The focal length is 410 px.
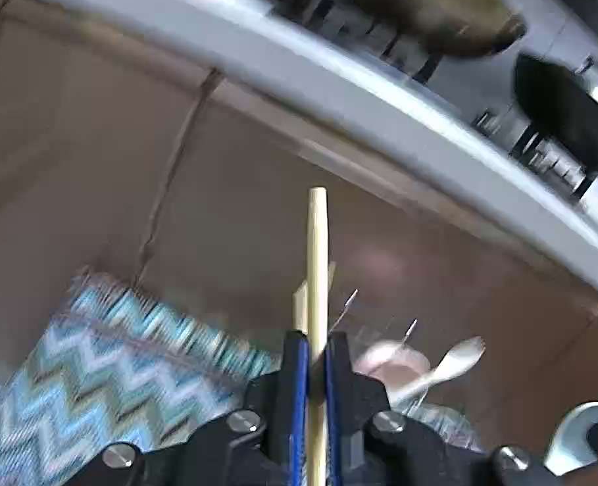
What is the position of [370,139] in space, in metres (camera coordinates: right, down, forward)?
(0.061, -0.089, 0.336)

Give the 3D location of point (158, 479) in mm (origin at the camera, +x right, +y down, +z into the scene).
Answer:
(-29, 48, 68)

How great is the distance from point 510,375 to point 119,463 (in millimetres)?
588

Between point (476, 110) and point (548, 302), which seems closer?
point (548, 302)

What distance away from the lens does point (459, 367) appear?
0.373m

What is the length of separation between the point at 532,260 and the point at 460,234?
10.1cm

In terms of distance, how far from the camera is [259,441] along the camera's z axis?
0.079 meters

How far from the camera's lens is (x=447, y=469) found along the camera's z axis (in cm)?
6.4

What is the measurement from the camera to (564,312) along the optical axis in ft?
1.442

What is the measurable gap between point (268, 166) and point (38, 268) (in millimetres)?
349

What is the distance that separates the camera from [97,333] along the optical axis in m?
0.389

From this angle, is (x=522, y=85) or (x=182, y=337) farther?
(x=522, y=85)

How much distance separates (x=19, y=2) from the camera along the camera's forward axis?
0.276 metres

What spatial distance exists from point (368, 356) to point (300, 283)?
0.367 feet

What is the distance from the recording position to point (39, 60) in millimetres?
311

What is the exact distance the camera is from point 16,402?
11.07 inches

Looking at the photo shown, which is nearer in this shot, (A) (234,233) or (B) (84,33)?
(B) (84,33)
